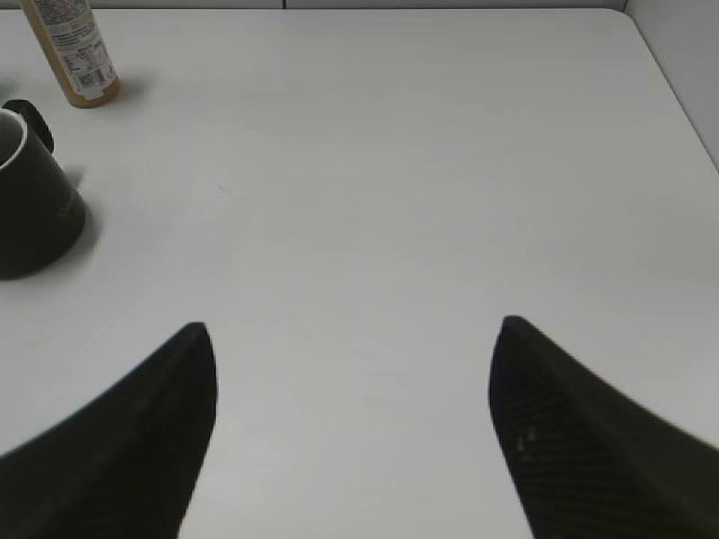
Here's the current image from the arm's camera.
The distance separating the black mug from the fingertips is 0.335 m.
